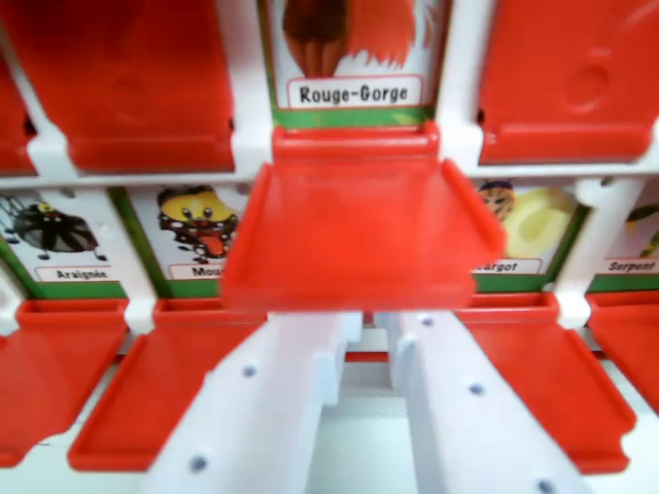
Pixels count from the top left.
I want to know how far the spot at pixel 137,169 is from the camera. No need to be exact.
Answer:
around 2 inches
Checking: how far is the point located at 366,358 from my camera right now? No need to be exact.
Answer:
around 4 inches
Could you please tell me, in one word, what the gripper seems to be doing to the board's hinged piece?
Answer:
Flipping
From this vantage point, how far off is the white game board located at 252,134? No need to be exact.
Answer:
around 2 inches
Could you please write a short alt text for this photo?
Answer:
A pale gripper reaches towards a white board with red plastic flaps and cartoon animal cards labelled in French.
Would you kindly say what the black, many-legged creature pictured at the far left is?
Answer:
A cartoon spider
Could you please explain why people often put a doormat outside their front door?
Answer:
It lets people wipe their shoes so that less dirt gets into the home.
